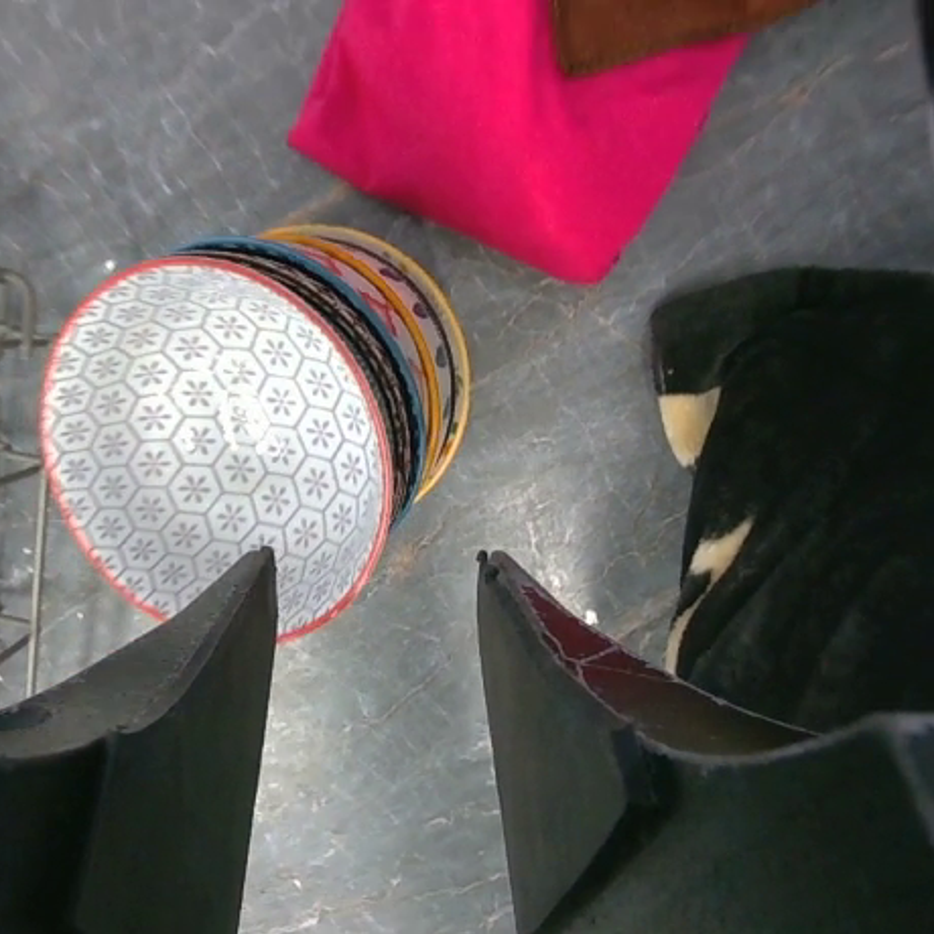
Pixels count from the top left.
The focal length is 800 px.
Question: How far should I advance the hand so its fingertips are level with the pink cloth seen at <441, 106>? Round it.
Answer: About 25 cm.

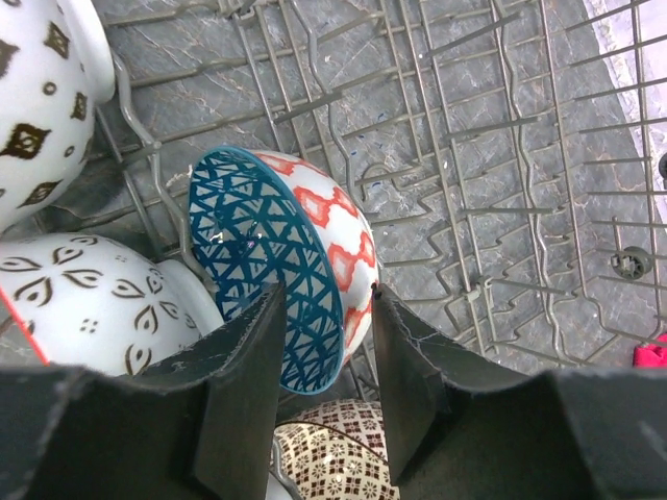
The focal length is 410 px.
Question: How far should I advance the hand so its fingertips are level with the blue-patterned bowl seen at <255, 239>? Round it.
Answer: About 7 cm.

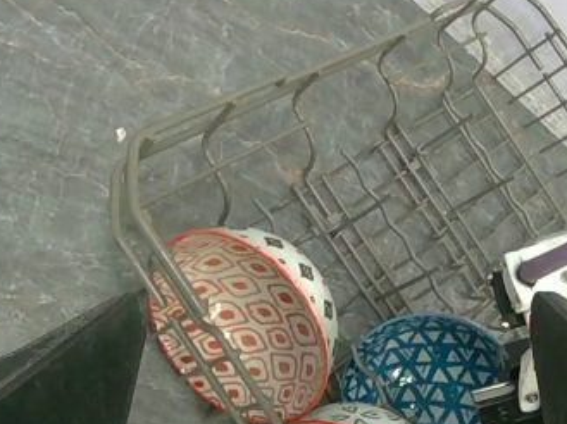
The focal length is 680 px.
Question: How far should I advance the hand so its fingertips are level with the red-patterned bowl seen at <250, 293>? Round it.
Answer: About 12 cm.

